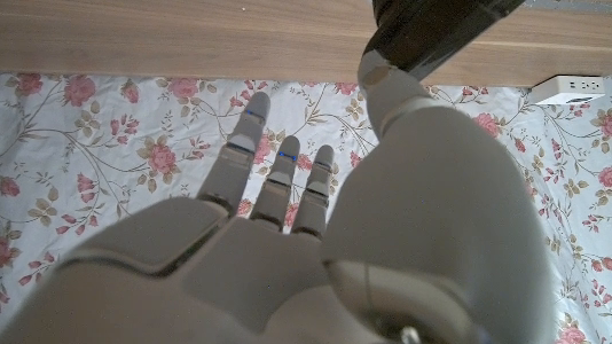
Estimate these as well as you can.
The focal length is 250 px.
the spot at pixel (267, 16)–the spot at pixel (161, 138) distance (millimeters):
357
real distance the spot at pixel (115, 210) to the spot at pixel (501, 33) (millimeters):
832
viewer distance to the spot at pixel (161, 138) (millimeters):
599
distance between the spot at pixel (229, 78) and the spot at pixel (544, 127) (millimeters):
842
